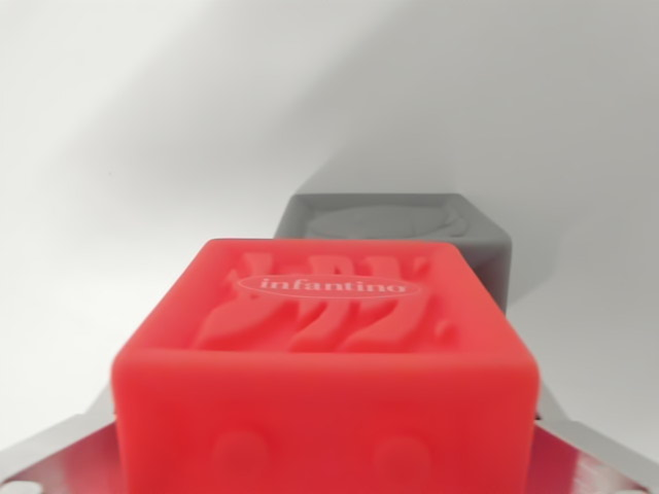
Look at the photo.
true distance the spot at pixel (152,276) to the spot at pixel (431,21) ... 0.119 meters
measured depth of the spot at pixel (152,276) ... 0.176 meters
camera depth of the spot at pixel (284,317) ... 0.082 meters
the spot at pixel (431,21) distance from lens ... 0.152 meters
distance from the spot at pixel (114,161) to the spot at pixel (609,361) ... 0.179 meters
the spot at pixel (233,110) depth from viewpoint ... 0.159 meters
